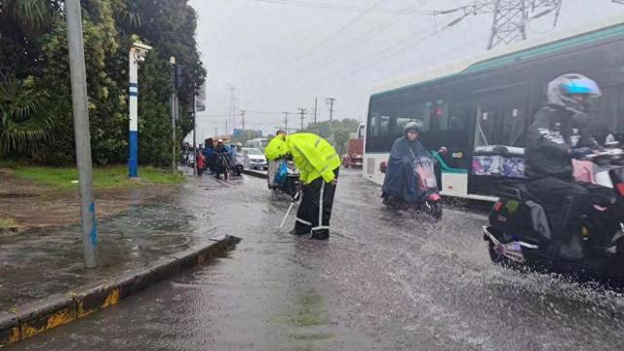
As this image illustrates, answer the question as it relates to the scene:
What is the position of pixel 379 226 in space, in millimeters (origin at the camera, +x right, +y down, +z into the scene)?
(1128, 852, 8719)

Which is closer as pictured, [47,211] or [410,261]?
[410,261]

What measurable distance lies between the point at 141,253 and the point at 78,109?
167cm

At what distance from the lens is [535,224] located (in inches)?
196

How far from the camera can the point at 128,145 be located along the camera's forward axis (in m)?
16.2

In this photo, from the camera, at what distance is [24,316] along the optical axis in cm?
354

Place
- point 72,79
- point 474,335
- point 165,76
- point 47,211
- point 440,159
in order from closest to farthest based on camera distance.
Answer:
point 474,335, point 72,79, point 47,211, point 440,159, point 165,76

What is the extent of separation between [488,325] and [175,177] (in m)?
13.7

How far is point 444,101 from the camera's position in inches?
480

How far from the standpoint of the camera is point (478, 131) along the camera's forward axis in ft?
36.1

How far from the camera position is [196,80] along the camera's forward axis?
2322 cm

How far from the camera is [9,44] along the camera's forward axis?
14.3m

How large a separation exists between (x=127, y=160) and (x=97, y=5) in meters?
4.81

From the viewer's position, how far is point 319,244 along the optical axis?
705cm

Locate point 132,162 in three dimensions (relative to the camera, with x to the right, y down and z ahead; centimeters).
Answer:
(-488, -36, 1420)

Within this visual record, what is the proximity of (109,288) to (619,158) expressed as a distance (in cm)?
441

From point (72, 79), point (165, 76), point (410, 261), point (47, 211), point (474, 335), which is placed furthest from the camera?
point (165, 76)

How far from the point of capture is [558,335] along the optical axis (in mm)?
3658

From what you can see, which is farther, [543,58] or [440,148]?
[440,148]

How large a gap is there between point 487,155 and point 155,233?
6742mm

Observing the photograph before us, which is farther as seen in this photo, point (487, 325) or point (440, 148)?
point (440, 148)

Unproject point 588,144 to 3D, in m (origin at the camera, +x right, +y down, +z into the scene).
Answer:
(2.50, -0.28, 4.73)

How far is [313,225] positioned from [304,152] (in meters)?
1.05
